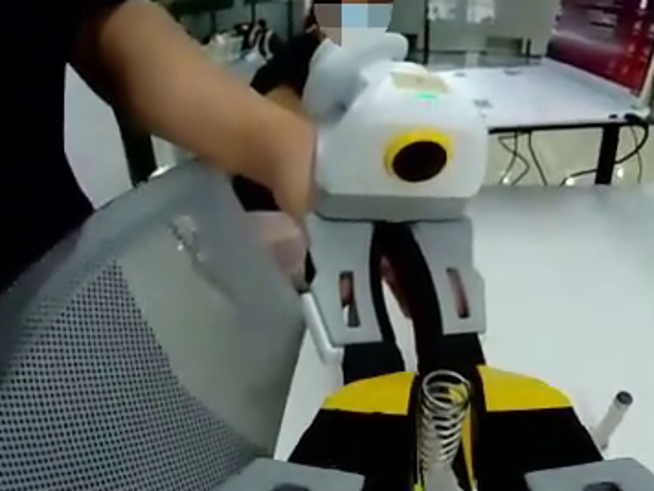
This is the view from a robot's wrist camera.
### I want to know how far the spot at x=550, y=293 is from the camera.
0.339 m

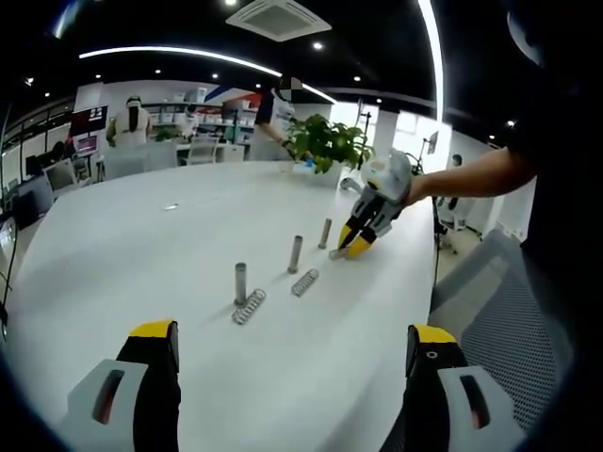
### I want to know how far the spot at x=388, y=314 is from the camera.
0.233 m

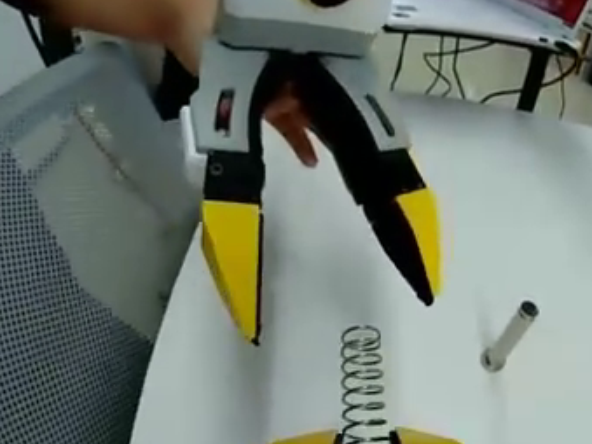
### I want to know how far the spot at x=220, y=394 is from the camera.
0.197 m

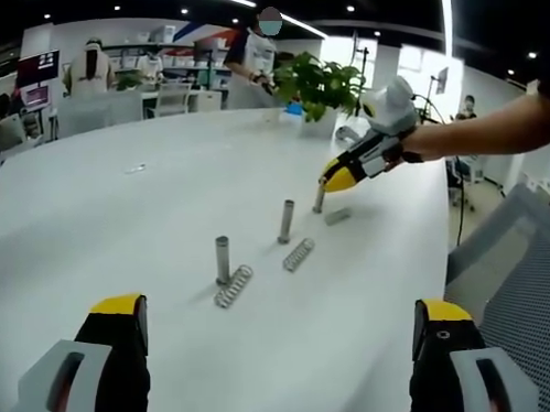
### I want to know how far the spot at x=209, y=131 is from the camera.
0.774 m

